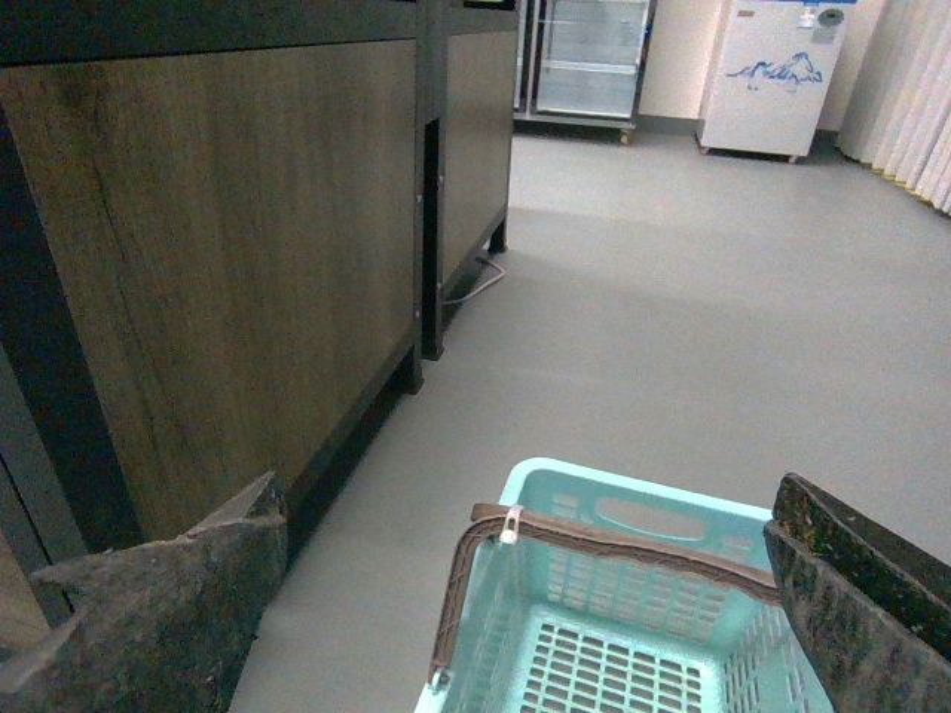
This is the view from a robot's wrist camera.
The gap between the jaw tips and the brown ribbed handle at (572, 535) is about 11.6 inches.
